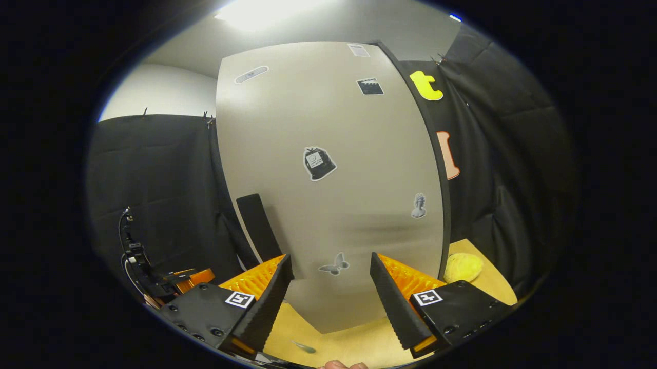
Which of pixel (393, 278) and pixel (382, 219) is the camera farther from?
Pixel (382, 219)

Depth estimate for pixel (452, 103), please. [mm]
656 mm

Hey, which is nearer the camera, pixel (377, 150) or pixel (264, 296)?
Pixel (264, 296)

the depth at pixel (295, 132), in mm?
238 mm

